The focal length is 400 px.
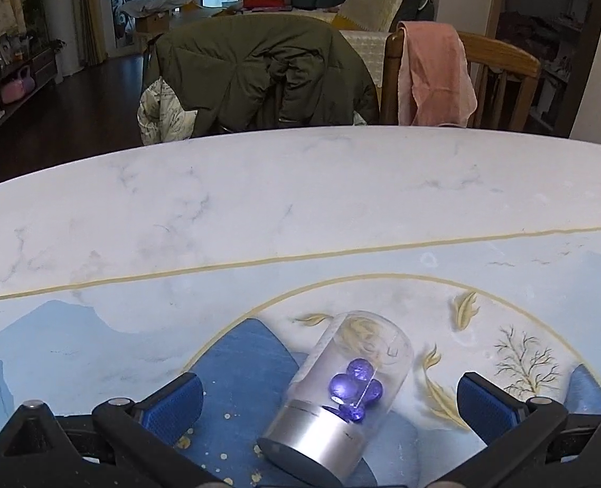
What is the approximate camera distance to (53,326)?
0.208m

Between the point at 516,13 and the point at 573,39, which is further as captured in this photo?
the point at 516,13

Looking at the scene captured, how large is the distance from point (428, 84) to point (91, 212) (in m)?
0.865

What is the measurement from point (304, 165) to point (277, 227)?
0.089m

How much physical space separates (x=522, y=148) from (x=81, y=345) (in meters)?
0.460

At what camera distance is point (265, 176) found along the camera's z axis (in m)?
0.326

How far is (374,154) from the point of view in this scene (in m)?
0.357

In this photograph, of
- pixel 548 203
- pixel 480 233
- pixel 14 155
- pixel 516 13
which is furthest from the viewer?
pixel 516 13

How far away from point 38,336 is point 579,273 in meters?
0.374

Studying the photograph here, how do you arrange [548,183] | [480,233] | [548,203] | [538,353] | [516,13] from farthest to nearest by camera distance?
[516,13] > [548,183] > [548,203] > [480,233] > [538,353]

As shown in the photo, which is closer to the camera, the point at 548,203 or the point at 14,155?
the point at 548,203

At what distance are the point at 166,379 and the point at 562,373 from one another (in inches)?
8.58

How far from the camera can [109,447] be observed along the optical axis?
8.2cm

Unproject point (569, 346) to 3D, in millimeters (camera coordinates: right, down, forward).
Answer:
(162, 59, 193)

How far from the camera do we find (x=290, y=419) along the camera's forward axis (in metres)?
0.132

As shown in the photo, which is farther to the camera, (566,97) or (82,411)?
(566,97)

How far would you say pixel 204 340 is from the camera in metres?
0.203

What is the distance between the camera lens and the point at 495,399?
0.101 metres

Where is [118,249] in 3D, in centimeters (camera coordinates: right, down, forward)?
(-12.9, 0.2, 25.9)

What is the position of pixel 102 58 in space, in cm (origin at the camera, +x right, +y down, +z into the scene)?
(-230.9, -217.8, 380.5)

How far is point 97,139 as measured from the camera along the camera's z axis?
2264 mm

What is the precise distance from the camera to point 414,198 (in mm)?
303

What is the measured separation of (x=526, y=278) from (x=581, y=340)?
59mm
